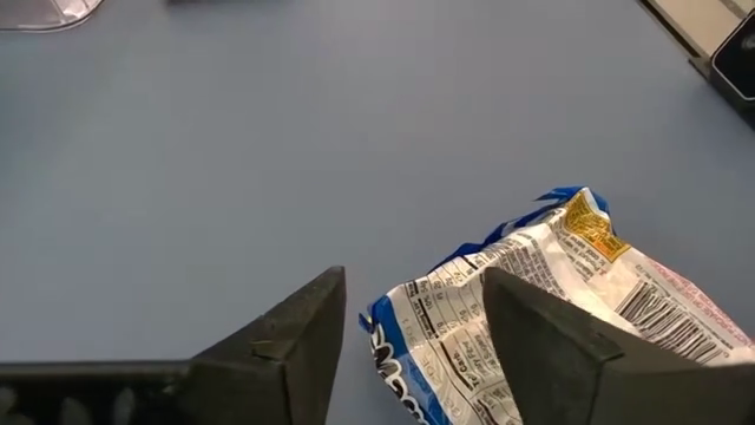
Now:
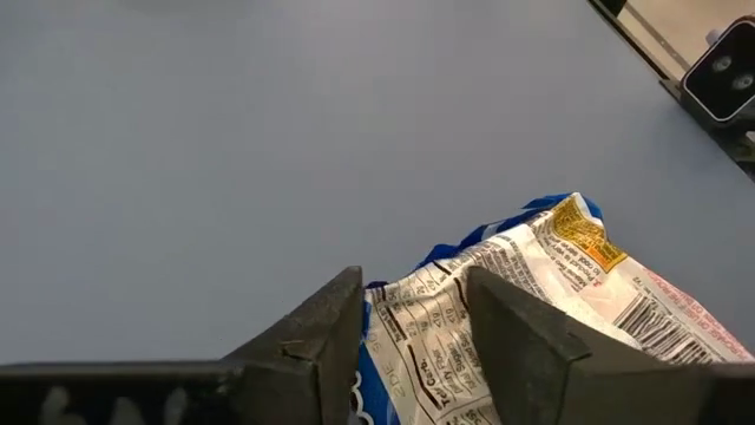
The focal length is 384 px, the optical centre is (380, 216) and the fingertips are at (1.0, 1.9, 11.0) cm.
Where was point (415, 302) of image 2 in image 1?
[444, 295]
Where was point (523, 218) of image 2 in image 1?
[538, 215]
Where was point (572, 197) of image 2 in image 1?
[582, 192]
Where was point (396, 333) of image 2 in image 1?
[427, 326]
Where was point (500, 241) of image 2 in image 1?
[522, 239]
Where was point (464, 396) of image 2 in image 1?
[491, 377]
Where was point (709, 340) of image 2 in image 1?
[703, 317]
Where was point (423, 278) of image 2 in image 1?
[451, 271]
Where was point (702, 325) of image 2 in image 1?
[697, 304]
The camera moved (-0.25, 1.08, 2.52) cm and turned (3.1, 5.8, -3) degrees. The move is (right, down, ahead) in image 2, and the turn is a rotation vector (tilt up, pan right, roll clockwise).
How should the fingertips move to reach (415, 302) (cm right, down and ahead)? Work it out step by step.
Same point in image 1: (444, 295)
Lens distortion: small
With the camera's turn undone = (444, 295) rotated by (-3.1, -5.8, 3) degrees = (400, 318)
Shift in y = 318 - 302 = 16 px
Pixels from centre = 318 - 216 = 102 px
Depth = (focal length × move down - pixels from centre × move ahead) / shift = (384 × 1.08 - 102 × 2.52) / 16 = (414.72 - 257.04) / 16 = 157.68 / 16 = 9.9 cm
Right of the camera = (x - centre x) × depth / focal length = (415 - 380) × 9.9 / 384 = 0.9 cm
Down from the camera = (y - centre y) × depth / focal length = (302 - 216) × 9.9 / 384 = 2.2 cm
From the fingertips = (right, down, depth) - fingertips = (0.9, 2.2, 9.9) - (1.0, 1.9, 11.0) = (-0.1, 0.3, -1.1) cm
If I closed now, would that point be between the fingertips? yes
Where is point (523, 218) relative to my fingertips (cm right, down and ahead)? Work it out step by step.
Same point in image 1: (538, 215)
Lens distortion: small
With the camera's turn undone = (538, 215) rotated by (-3.1, -5.8, 3) degrees = (494, 242)
Shift in x = 494 - 523 = -29 px
Pixels from centre = 494 - 380 = 114 px
Depth = (focal length × move right - pixels from centre × move ahead) / shift = (384 × (-0.25) - 114 × 2.52) / (-29) = (-96 - 287.28) / (-29) = -383.28 / (-29) = 13.2 cm
Right of the camera = (x - centre x) × depth / focal length = (523 - 380) × 13.2 / 384 = 4.9 cm
Down from the camera = (y - centre y) × depth / focal length = (218 - 216) × 13.2 / 384 = 0.1 cm
From the fingertips = (right, down, depth) - fingertips = (4.9, 0.1, 13.2) - (1.0, 1.9, 11.0) = (3.9, -1.8, 2.2) cm
If I closed now, would that point be between the fingertips? no
